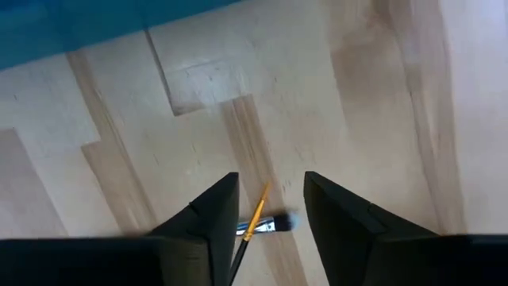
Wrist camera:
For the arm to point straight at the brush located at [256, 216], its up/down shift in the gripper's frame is 3.9 cm down.
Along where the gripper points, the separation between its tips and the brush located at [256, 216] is 3.0 cm.
